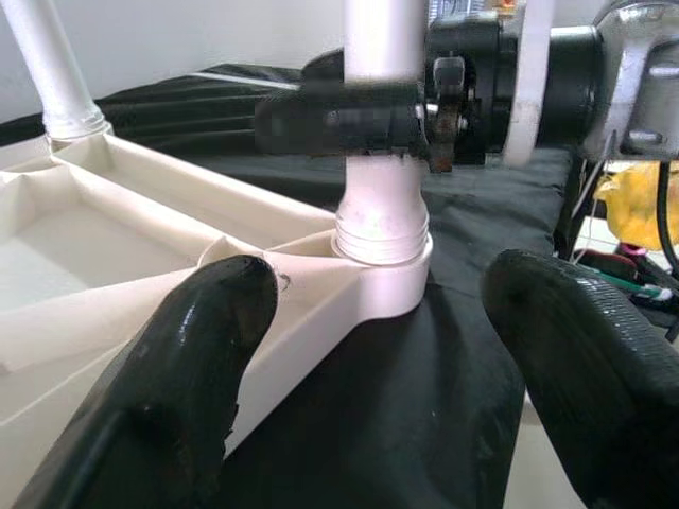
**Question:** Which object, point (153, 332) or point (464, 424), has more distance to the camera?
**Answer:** point (464, 424)

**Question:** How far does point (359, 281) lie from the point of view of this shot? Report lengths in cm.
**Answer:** 23.1

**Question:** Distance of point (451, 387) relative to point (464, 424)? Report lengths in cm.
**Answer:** 2.0

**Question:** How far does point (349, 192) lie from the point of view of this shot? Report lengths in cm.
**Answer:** 21.8

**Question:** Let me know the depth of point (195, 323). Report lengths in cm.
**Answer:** 6.8

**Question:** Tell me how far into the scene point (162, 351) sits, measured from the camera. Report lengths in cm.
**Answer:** 6.2

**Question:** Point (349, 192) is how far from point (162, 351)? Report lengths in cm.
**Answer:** 16.5

